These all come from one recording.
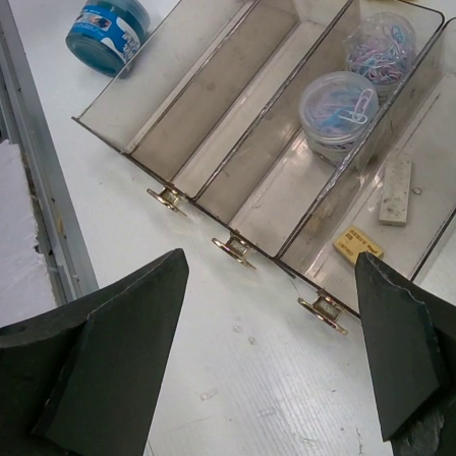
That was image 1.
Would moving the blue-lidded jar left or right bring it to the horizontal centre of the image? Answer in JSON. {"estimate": "right"}
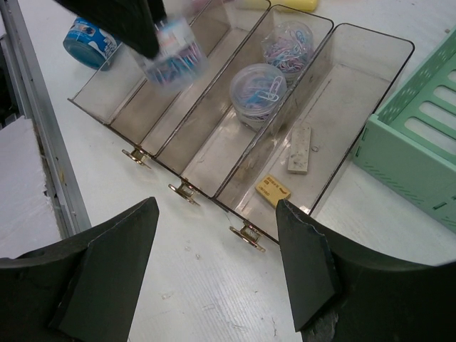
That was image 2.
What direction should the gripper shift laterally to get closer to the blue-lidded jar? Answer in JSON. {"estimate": "left"}
